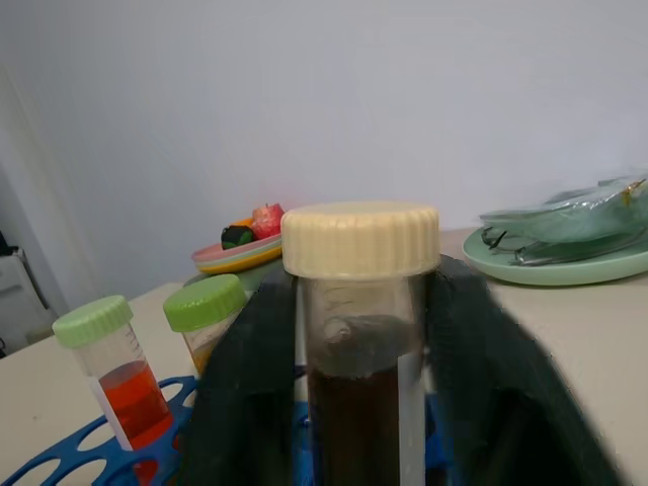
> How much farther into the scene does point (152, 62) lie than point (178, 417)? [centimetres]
62.1
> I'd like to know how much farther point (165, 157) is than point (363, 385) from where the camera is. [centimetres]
83.7
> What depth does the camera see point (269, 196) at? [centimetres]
79.3
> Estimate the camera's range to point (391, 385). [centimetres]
8.3
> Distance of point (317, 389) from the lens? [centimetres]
8.7
